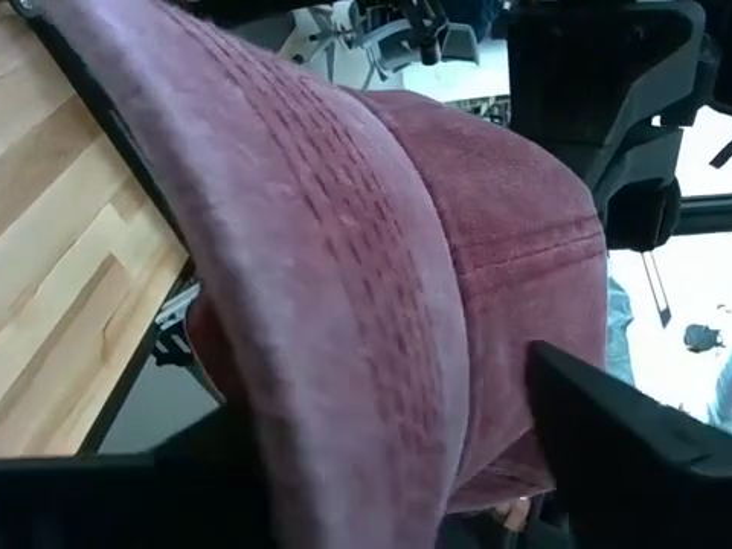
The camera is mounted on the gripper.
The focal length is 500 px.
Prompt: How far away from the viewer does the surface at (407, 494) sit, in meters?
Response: Around 0.076 m.

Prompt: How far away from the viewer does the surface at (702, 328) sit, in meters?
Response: Around 2.987 m.

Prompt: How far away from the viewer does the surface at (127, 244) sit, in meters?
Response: Around 0.567 m.

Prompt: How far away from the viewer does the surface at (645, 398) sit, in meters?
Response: Around 0.073 m.

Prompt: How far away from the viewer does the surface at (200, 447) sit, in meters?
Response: Around 0.061 m.

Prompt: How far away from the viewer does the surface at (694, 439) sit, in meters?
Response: Around 0.061 m.

